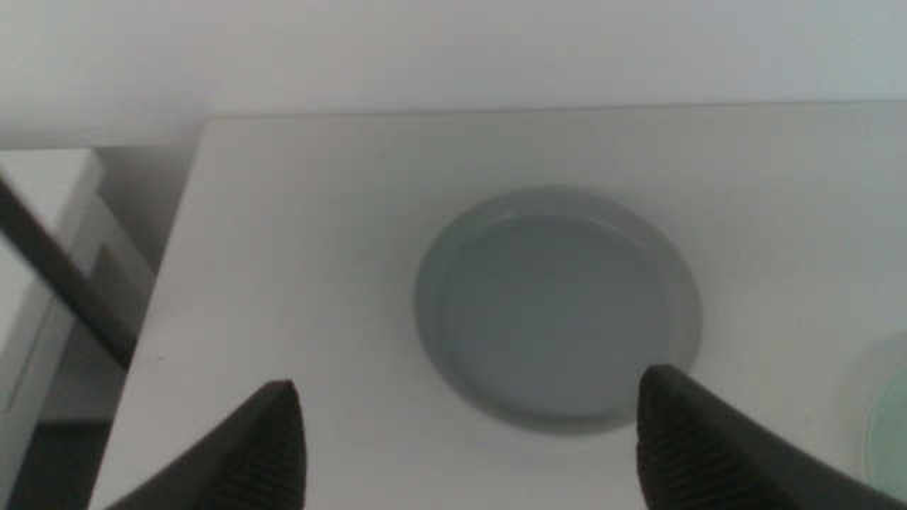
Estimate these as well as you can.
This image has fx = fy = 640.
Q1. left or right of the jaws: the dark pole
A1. Hmm, left.

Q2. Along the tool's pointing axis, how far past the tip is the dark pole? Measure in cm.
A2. 21.8cm forward.

